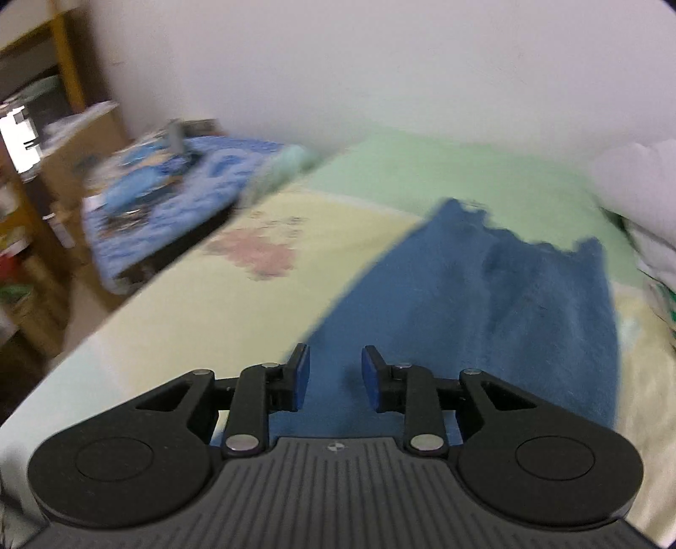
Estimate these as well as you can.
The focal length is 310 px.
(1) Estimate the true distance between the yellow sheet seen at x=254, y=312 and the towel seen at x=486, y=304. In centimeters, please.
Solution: Going straight from the yellow sheet seen at x=254, y=312 to the towel seen at x=486, y=304 covers 18.6 cm.
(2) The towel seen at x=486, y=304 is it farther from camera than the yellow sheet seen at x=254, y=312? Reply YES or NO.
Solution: NO.
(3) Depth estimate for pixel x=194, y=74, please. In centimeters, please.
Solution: The camera sees pixel x=194, y=74 at a depth of 73.5 cm.
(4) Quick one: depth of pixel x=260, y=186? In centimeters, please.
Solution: Along the camera's viewing axis, pixel x=260, y=186 is 54.5 cm out.
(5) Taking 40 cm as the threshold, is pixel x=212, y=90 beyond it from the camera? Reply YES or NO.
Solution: YES.
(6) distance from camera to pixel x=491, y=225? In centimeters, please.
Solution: Seen from the camera, pixel x=491, y=225 lies at a depth of 29.5 cm.
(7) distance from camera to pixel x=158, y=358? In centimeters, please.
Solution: In this image, the depth of pixel x=158, y=358 is roughly 23.8 cm.
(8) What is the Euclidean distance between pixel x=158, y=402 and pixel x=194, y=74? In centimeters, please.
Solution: The actual distance between pixel x=158, y=402 and pixel x=194, y=74 is close to 99.9 cm.
